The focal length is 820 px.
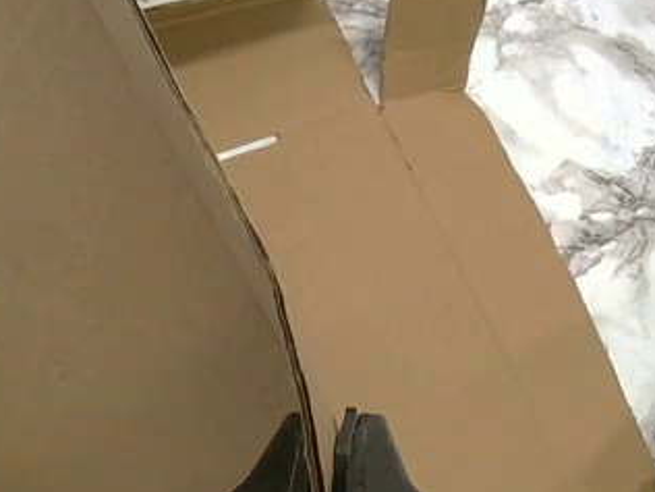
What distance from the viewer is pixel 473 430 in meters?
0.38

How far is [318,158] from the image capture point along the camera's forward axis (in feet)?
1.27

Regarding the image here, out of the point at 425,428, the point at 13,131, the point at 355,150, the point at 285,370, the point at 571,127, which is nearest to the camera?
the point at 285,370

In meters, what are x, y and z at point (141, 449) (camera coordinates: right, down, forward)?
(-0.042, 0.046, 0.182)

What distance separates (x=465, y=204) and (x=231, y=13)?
0.480 ft

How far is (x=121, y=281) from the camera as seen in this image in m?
0.17

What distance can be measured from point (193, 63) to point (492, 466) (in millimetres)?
231

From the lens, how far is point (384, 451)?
4.58 inches

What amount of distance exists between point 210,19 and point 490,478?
24.8cm

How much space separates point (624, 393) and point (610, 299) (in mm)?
54

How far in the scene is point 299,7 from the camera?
0.41 m

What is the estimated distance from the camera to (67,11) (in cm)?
16.4

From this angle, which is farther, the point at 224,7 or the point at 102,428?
the point at 224,7

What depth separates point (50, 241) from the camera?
0.19m

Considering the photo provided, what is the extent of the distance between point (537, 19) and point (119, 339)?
0.39m

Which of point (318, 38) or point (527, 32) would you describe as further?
point (527, 32)

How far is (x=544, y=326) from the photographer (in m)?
0.42

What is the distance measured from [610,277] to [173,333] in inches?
13.77

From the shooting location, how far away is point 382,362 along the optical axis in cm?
37.1

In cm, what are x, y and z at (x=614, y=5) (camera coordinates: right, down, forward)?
(18.7, -15.6, 53.4)

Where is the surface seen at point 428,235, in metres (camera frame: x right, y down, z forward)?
(0.050, -0.005, 0.403)

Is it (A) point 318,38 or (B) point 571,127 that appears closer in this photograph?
(A) point 318,38

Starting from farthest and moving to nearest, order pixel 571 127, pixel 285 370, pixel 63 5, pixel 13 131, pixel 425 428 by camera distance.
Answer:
pixel 571 127
pixel 425 428
pixel 13 131
pixel 63 5
pixel 285 370
